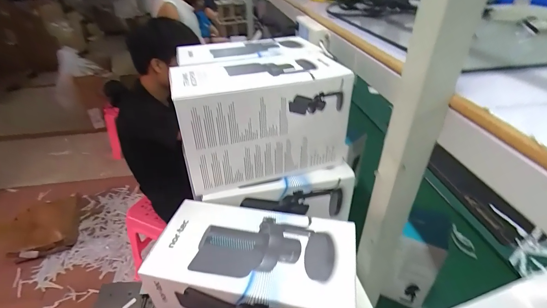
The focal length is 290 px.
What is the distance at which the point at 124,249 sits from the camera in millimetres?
1789

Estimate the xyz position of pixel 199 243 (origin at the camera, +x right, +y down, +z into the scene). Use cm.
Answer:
(-8.8, 10.7, 34.5)

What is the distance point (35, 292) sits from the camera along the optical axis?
1568mm

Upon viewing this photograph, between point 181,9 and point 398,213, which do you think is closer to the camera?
point 398,213

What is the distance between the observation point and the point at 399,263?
2.006 feet

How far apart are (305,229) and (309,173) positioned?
0.376ft

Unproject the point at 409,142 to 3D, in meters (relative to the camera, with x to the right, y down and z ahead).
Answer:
(0.150, -0.012, 0.320)

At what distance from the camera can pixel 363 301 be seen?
0.388m

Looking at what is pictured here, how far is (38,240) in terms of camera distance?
180.3cm

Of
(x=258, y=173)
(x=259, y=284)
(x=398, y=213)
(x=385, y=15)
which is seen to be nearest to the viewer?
(x=259, y=284)

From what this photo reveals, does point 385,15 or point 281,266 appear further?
point 385,15

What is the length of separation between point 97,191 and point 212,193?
2.320m

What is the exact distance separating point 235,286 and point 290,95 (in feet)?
0.746

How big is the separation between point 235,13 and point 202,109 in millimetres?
2229

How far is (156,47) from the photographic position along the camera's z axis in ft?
3.628

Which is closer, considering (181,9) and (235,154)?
(235,154)

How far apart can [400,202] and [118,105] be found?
2.363 metres

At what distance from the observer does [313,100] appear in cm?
38.1

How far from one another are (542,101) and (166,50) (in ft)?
3.592

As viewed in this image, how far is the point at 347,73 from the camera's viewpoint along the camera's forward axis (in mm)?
374

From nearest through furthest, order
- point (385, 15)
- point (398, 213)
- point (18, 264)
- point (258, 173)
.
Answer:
point (398, 213)
point (258, 173)
point (385, 15)
point (18, 264)

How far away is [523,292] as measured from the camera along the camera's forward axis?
0.625ft

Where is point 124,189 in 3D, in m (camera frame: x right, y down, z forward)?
(-1.151, 0.273, 2.245)
